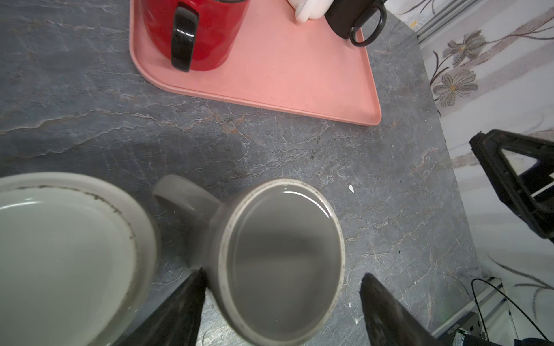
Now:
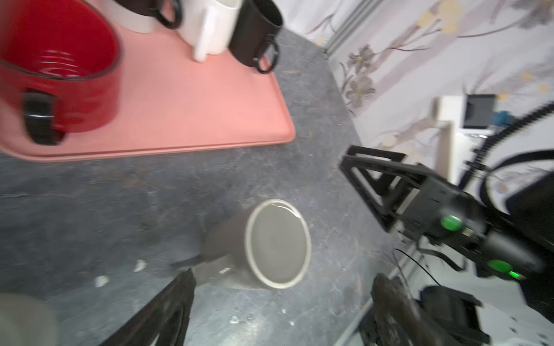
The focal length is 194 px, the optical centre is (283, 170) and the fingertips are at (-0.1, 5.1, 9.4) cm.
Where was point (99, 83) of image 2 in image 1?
[231, 13]
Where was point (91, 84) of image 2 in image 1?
[227, 10]
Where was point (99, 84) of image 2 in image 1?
[231, 14]
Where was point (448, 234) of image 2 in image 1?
out of view
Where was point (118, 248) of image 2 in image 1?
[213, 188]
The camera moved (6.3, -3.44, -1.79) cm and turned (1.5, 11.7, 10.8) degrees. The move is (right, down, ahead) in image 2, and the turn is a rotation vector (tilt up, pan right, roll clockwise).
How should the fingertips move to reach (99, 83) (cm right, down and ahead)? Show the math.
Same point in image 1: (231, 13)
Lens distortion: small
Without the rotation = (231, 13) rotated by (-1.5, -11.7, -10.8) degrees = (156, 24)
Disparity in y = 24 - 83 = -59 px
Pixels from centre = 24 - 170 = -146 px
Depth = (focal length · move down - pixels from centre · move ahead) / disparity = (194 · (-3.44) - (-146) · (-1.79)) / (-59) = (-667.36 - 261.34) / (-59) = -928.7 / (-59) = 15.7 cm
Right of the camera ≈ -15.0 cm
Down from the camera ≈ -6.6 cm
Offset = (right, down, depth) - fingertips = (-15.0, -6.6, 15.7) - (-0.1, 5.1, 9.4) = (-14.9, -11.7, 6.3) cm
Between the fingers? no
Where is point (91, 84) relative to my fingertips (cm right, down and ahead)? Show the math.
Same point in image 1: (227, 10)
Lens distortion: small
Without the rotation = (227, 10) rotated by (-1.5, -11.7, -10.8) degrees = (150, 21)
Disparity in y = 21 - 84 = -63 px
Pixels from centre = 21 - 170 = -149 px
Depth = (focal length · move down - pixels from centre · move ahead) / disparity = (194 · (-3.44) - (-149) · (-1.79)) / (-63) = (-667.36 - 266.71) / (-63) = -934.07 / (-63) = 14.8 cm
Right of the camera ≈ -14.8 cm
Down from the camera ≈ -6.2 cm
Offset = (right, down, depth) - fingertips = (-14.8, -6.2, 14.8) - (-0.1, 5.1, 9.4) = (-14.7, -11.3, 5.4) cm
Between the fingers? no
